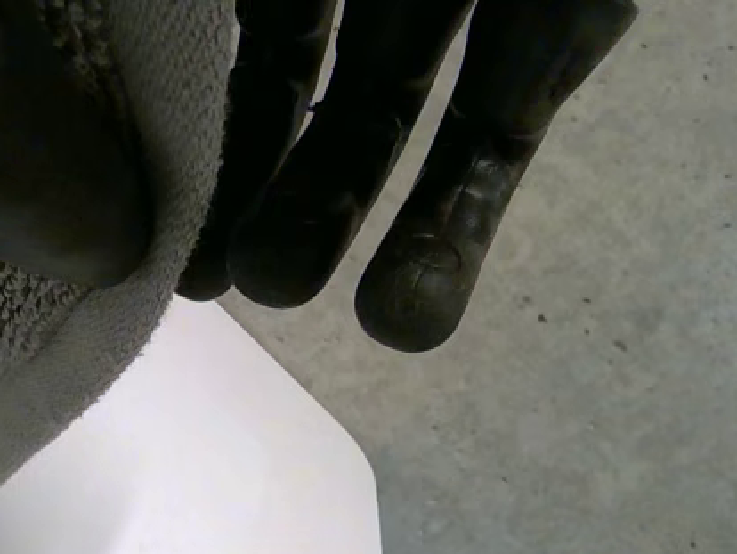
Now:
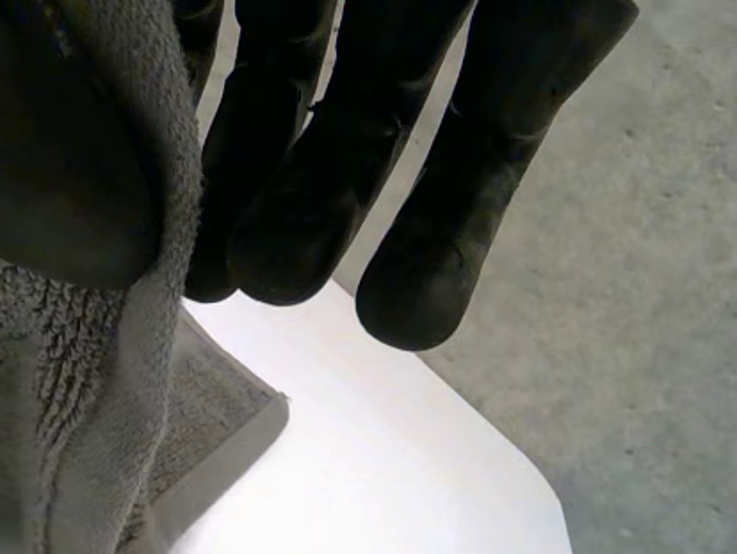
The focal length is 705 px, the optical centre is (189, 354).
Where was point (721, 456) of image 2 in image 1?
[509, 433]
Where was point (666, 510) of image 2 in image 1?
[465, 481]
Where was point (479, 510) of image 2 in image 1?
[292, 473]
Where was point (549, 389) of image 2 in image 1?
[368, 369]
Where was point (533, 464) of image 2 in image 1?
[353, 439]
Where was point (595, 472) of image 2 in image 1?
[406, 447]
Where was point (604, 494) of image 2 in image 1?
[414, 467]
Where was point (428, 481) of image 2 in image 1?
[243, 444]
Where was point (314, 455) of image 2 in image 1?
[128, 410]
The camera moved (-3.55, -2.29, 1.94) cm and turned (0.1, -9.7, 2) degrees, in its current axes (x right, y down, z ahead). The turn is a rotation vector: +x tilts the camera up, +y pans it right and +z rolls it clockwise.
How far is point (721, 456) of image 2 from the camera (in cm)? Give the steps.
Match in image 1: (509, 433)
Lens distortion: too large to triangulate
Depth ≈ 60.1 cm
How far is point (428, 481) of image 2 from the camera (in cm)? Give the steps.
Match in image 1: (243, 444)
Lens distortion: small
Corrected for the turn = (243, 444) rotated by (-0.1, 9.7, -2) degrees = (369, 444)
Shift in x = 369 - 428 = -59 px
Pixels from centre = 369 - 189 = 180 px
Depth = (focal length · move right - pixels from centre · move ahead) / shift = (705 · (-3.55) - 180 · 1.94) / (-59) = (-2502.75 - 349.2) / (-59) = -2851.95 / (-59) = 48.3 cm
